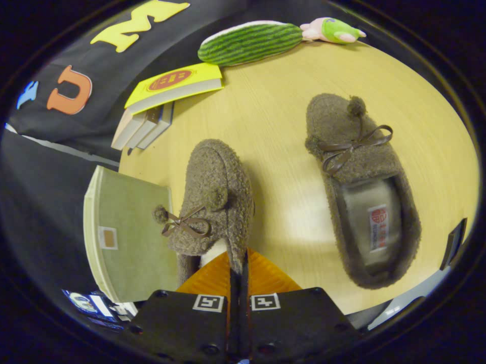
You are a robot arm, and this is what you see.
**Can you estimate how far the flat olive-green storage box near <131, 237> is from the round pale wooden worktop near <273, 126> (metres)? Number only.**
0.317

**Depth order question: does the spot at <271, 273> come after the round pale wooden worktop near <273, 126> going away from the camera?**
No.

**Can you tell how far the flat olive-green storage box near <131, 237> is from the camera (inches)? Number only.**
8.4

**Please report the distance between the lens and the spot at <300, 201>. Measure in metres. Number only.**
0.204

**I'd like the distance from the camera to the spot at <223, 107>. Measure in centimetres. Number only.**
33.8

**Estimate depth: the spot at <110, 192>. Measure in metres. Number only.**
0.209

